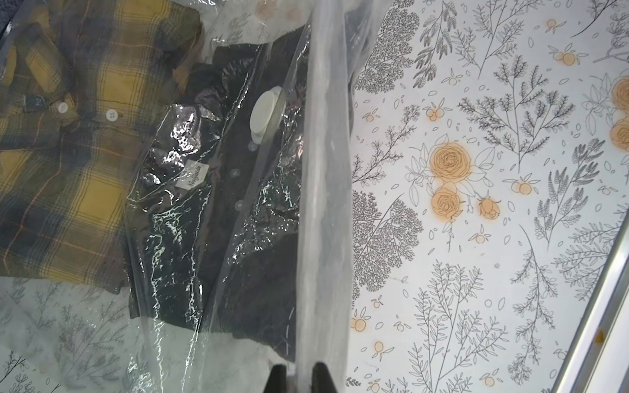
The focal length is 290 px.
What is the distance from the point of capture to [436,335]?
0.272 meters

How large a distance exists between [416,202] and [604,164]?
17.2 cm

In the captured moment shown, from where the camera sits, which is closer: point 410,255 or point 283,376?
point 283,376

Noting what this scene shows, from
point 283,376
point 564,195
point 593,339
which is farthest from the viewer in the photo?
point 564,195

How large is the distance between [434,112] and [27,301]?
1.657ft

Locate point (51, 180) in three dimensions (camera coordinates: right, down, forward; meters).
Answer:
(-0.282, -0.016, 0.292)

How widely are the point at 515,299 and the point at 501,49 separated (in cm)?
24.0

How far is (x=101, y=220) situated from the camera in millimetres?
282

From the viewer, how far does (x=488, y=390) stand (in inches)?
10.16

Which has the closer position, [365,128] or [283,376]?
[283,376]

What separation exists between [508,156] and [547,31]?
137 mm

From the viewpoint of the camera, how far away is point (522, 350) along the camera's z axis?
264 mm

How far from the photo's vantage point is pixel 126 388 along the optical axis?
0.929ft

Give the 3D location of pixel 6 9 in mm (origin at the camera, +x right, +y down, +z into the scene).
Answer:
(-420, -238, 378)

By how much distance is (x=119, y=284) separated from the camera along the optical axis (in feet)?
0.931

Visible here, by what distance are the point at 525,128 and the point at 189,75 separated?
0.357 m

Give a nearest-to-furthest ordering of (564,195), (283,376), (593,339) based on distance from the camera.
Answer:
(283,376)
(593,339)
(564,195)

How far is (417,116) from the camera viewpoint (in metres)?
0.322

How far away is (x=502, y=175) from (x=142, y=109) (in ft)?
1.224

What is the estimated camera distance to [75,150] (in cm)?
29.7

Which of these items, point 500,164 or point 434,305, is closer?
point 434,305

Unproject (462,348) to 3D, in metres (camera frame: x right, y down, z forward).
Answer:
(0.132, 0.129, 0.267)

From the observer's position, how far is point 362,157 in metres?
0.318
